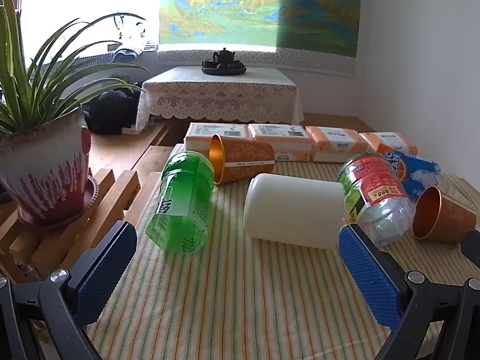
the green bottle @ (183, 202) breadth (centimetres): 6
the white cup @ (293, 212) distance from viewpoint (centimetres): 23
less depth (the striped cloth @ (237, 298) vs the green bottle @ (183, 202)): striped cloth
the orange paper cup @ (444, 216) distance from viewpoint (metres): 0.22
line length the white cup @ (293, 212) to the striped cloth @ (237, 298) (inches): 4
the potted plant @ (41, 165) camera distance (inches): 9
